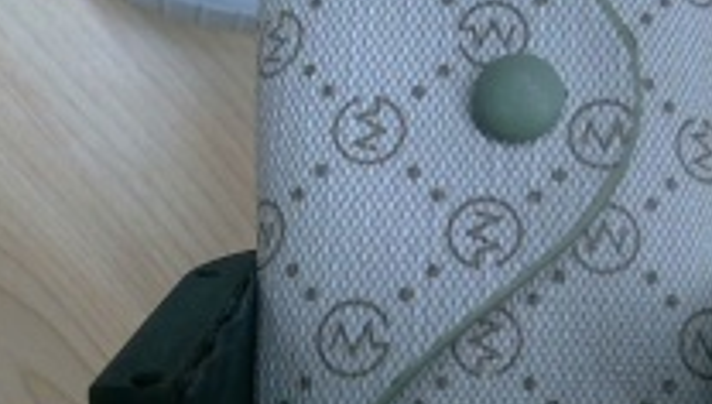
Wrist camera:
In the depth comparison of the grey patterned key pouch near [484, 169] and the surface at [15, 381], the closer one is the grey patterned key pouch near [484, 169].
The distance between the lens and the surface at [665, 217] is 81 mm.
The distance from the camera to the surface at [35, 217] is 208 mm.
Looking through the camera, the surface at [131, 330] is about 212 mm away.
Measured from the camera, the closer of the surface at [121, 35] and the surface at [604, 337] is the surface at [604, 337].
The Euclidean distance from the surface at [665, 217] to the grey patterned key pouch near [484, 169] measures 21 mm.
